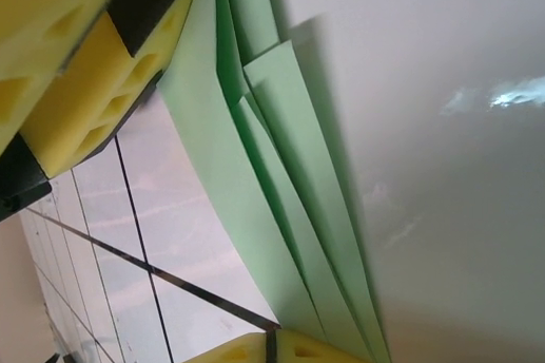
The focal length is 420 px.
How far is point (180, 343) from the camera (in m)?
0.16
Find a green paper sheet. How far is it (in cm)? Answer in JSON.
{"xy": [272, 75], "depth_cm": 7.5}
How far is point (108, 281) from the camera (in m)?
0.24
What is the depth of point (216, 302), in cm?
12.4
